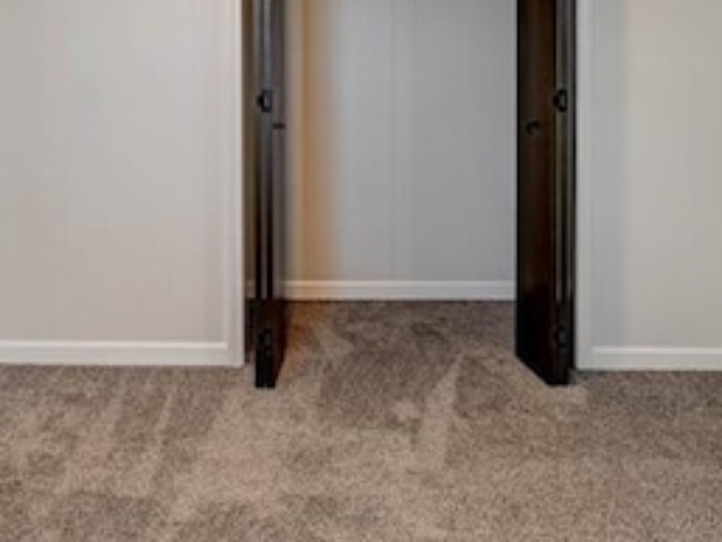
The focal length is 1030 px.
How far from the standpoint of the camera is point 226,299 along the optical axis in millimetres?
4025

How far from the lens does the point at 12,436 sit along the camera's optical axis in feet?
10.5

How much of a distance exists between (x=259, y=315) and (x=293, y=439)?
2.03ft

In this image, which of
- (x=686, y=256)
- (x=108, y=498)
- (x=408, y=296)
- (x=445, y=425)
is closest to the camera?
(x=108, y=498)

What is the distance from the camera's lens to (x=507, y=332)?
467 cm

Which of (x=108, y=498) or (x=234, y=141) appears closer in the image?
(x=108, y=498)

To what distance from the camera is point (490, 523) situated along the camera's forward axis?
8.93 feet

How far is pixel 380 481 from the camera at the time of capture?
9.72 ft

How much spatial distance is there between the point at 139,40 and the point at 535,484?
2139mm

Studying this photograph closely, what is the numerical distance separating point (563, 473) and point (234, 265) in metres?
1.53

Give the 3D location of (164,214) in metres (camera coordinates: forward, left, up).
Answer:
(3.95, 0.77, 0.22)

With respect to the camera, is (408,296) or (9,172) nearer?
(9,172)

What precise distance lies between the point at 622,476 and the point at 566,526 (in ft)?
1.37

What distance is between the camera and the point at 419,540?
261cm

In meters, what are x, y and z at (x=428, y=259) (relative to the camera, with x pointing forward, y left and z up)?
(5.28, -0.32, 0.06)

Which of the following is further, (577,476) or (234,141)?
(234,141)

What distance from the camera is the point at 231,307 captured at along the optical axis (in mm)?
4030

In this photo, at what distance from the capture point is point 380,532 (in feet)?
8.68

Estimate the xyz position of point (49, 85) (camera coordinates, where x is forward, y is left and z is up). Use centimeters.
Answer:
(383, 120, 71)

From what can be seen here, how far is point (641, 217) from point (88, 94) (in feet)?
7.13

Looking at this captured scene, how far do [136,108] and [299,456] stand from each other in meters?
1.54

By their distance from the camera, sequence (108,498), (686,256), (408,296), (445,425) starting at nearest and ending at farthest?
(108,498) < (445,425) < (686,256) < (408,296)

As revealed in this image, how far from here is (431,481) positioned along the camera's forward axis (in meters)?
2.98
